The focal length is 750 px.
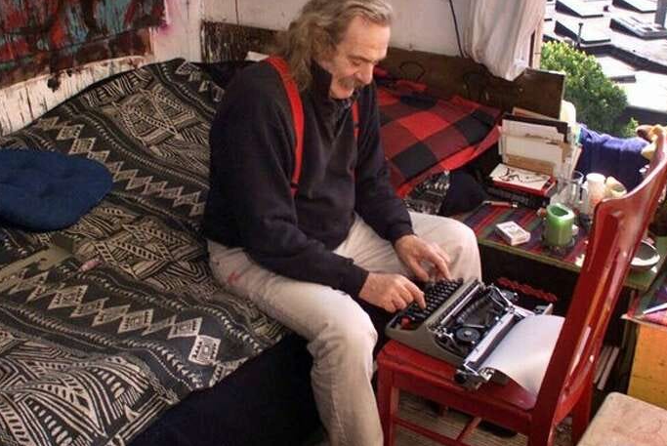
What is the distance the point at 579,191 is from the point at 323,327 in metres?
1.05

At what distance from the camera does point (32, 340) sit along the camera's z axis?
180 cm

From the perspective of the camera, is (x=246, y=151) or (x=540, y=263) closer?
(x=246, y=151)

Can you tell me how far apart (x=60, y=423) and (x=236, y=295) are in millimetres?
636

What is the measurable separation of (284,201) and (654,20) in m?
1.64

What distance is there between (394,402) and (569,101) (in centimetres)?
147

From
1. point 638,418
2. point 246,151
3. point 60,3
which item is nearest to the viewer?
point 638,418

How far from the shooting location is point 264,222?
1.87 metres

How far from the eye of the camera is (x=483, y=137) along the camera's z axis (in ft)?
8.72

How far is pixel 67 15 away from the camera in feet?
9.17

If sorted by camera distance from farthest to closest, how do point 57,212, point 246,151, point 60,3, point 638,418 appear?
1. point 60,3
2. point 57,212
3. point 246,151
4. point 638,418

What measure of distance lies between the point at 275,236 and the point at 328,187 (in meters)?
0.29

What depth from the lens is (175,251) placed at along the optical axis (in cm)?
224

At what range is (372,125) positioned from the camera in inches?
87.6

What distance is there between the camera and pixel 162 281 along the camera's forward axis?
2094 millimetres

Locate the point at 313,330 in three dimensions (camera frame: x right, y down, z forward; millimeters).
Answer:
(-49, 266, 1863)

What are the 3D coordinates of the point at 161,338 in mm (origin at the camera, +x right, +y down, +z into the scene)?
(-413, 276, 1790)

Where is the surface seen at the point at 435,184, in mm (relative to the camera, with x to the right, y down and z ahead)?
(339, -128, 2505)

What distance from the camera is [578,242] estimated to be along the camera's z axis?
2247mm

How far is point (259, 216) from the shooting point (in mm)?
1874

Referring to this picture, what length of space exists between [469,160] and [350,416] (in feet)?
3.65

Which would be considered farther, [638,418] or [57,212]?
[57,212]
